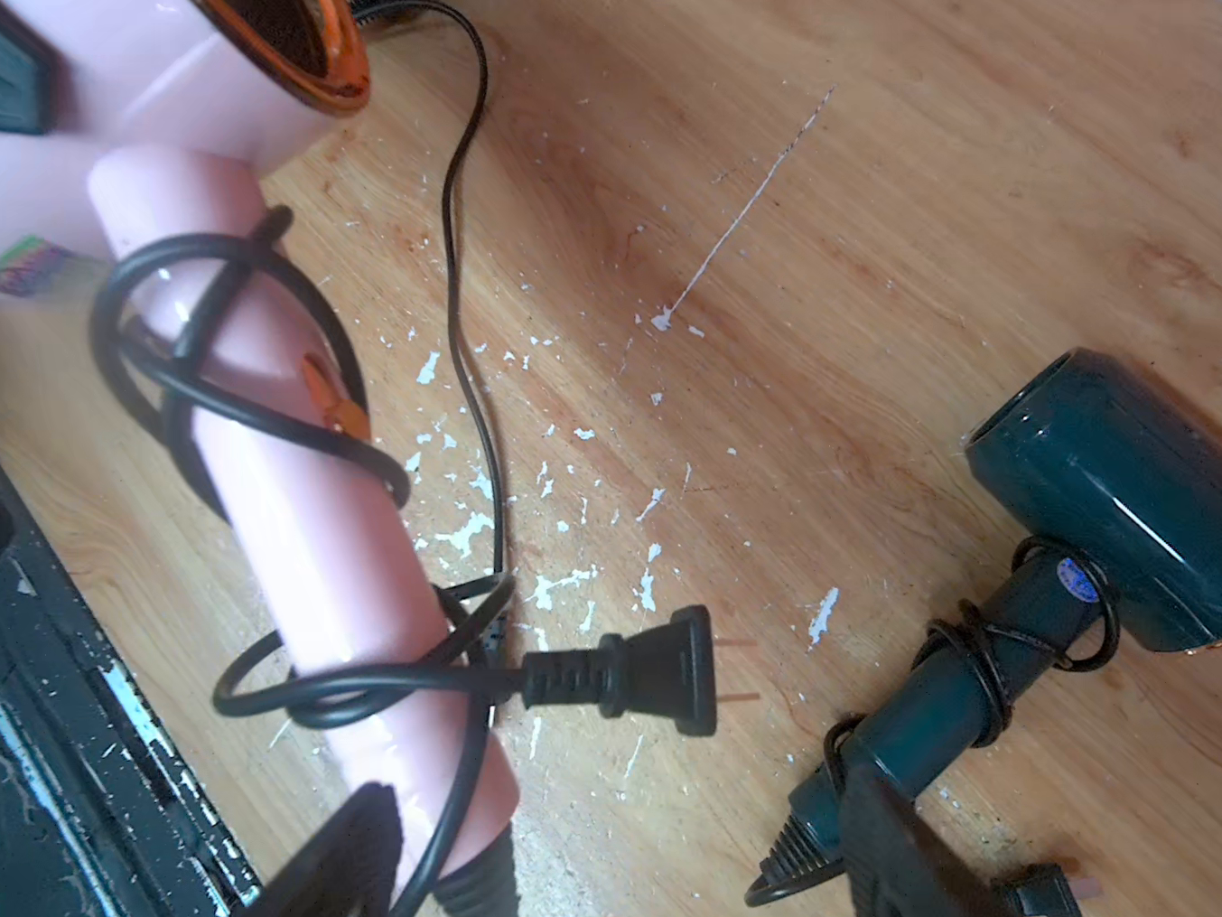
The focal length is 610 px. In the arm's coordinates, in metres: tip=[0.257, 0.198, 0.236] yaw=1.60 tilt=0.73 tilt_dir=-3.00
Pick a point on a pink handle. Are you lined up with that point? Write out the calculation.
Pink handle: pixel (311, 519)
Spot straight below the gripper: (669, 693)
Error right in the picture ≈ -0.072 m
Error up in the picture ≈ 0.047 m
Picture right, in the arm's axes = (cos(yaw), sin(yaw)) = (cos(1.60), sin(1.60)) = (-0.029, 1.000)
Picture up, in the arm's axes = (-sin(yaw), cos(yaw)) = (-1.000, -0.029)
Move = error right × picture right + error up × picture up = -0.072 × (-0.029, 1.000) + 0.047 × (-1.000, -0.029) = (-0.045, -0.073) m
Goal = tip + move = (0.257, 0.198) + (-0.045, -0.073) = (0.212, 0.125) m
Length of the move = √((-0.045)² + (-0.073)²) = 0.086 m
Lined up (within 0.02 m)? 0.086 ≥ 0.02, so no
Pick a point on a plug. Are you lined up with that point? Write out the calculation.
Plug: pixel (648, 671)
Spot straight below the gripper: (669, 693)
Error right in the picture ≈ 0.001 m
Error up in the picture ≈ 0.018 m
Picture right, in the arm's axes = (cos(yaw), sin(yaw)) = (cos(1.60), sin(1.60)) = (-0.029, 1.000)
Picture up, in the arm's axes = (-sin(yaw), cos(yaw)) = (-1.000, -0.029)
Move = error right × picture right + error up × picture up = 0.001 × (-0.029, 1.000) + 0.018 × (-1.000, -0.029) = (-0.018, 0.000) m
Goal = tip + move = (0.257, 0.198) + (-0.018, 0.000) = (0.239, 0.198) m
Length of the move = √((-0.018)² + 0.000²) = 0.018 m
Lined up (within 0.02 m)? 0.018 < 0.02, so yes
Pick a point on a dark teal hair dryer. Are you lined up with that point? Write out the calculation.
Dark teal hair dryer: pixel (1135, 519)
Spot straight below the gripper: (669, 693)
Error right in the picture ≈ 0.190 m
Error up in the picture ≈ 0.070 m
Picture right, in the arm's axes = (cos(yaw), sin(yaw)) = (cos(1.60), sin(1.60)) = (-0.029, 1.000)
Picture up, in the arm's axes = (-sin(yaw), cos(yaw)) = (-1.000, -0.029)
Move = error right × picture right + error up × picture up = 0.190 × (-0.029, 1.000) + 0.070 × (-1.000, -0.029) = (-0.076, 0.188) m
Goal = tip + move = (0.257, 0.198) + (-0.076, 0.188) = (0.181, 0.386) m
Length of the move = √((-0.076)² + 0.188²) = 0.203 m
Lined up (within 0.02 m)? 0.203 ≥ 0.02, so no
